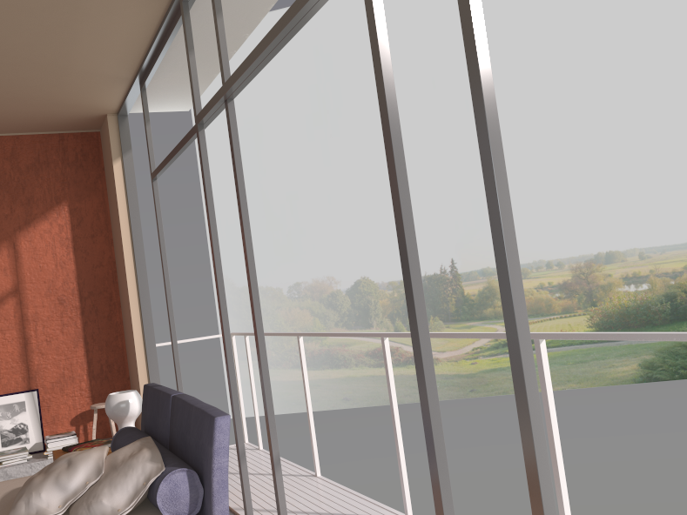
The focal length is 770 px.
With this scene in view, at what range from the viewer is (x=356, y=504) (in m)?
4.57

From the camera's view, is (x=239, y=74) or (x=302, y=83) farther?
(x=302, y=83)

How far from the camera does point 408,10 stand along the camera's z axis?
2323 centimetres

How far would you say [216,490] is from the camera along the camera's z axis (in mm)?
2883

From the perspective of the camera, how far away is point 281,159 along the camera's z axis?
24.3 metres

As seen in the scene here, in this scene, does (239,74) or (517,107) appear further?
(517,107)

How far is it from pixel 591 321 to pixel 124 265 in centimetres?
1755

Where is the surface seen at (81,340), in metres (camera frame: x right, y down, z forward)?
(-2.42, 0.77, 7.07)

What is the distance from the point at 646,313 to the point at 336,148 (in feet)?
33.3

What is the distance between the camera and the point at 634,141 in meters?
21.5

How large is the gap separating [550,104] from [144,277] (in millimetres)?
17762

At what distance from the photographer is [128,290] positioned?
6.71 m

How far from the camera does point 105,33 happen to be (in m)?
4.86

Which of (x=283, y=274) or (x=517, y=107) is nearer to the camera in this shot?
(x=517, y=107)

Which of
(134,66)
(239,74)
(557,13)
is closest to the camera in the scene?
(239,74)

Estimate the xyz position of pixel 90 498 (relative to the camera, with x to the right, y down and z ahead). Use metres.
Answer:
(-1.01, 0.96, 3.06)

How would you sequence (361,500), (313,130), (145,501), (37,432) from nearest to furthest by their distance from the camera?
1. (145,501)
2. (361,500)
3. (37,432)
4. (313,130)

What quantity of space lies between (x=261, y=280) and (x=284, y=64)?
6.87 meters

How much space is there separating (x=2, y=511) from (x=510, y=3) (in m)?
21.8

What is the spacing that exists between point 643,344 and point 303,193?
35.4ft

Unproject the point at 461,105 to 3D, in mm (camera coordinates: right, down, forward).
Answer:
(3484, -4476, 22805)

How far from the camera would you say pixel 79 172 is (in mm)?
7194

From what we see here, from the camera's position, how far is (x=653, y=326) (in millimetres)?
21395
